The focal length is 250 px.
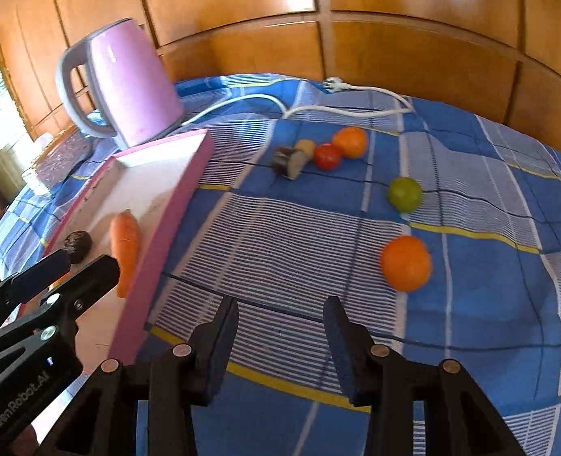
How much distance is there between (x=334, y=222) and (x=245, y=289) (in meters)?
0.094

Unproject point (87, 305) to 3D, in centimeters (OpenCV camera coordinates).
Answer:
(-9.2, 3.6, 8.9)

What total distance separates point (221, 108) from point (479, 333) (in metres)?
0.484

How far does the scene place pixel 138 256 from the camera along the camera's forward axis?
0.681 ft

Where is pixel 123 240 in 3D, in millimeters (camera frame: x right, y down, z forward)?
(-143, 10, 195)

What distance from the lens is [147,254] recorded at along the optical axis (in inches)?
6.82

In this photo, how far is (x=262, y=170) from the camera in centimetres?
27.4

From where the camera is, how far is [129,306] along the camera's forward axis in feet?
0.479

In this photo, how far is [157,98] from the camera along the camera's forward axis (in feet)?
1.117

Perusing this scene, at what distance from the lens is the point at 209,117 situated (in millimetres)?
400

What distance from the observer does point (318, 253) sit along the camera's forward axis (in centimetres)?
19.4

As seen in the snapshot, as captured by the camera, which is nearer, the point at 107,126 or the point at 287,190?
the point at 287,190

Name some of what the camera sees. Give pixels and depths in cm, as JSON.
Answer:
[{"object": "green fruit", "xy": [404, 194], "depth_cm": 19.8}, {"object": "tomato", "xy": [327, 156], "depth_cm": 25.2}]

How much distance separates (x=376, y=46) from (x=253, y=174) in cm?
33.9

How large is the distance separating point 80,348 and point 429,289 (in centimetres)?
29.5

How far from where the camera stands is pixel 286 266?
0.188 meters

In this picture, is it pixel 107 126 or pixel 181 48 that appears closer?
pixel 107 126

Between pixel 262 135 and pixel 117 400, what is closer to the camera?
pixel 117 400
